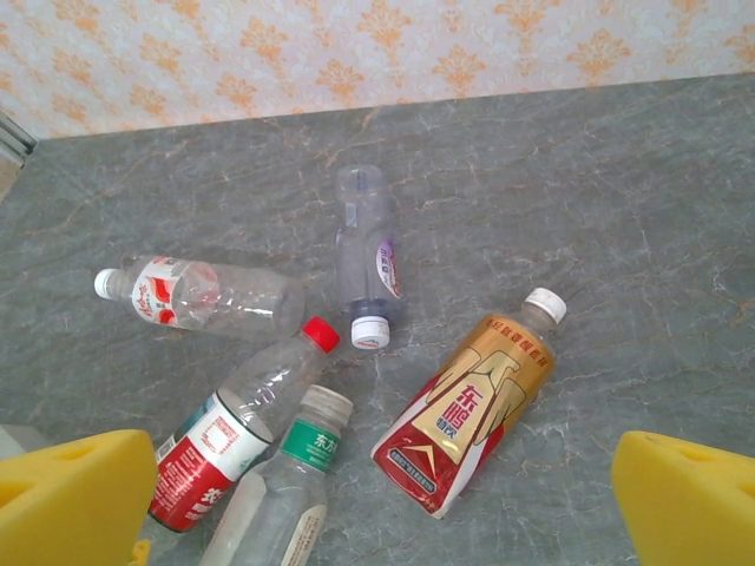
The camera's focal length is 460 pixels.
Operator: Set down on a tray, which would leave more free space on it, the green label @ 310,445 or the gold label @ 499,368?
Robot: The green label
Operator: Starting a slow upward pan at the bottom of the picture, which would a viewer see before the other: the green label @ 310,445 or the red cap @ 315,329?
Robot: The green label
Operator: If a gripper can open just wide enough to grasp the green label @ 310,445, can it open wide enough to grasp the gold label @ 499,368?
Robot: No
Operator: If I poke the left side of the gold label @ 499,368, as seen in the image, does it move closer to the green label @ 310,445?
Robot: No
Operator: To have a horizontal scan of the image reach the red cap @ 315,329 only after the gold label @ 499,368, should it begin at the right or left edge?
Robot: Right
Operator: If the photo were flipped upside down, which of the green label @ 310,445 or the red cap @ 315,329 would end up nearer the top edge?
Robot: The green label
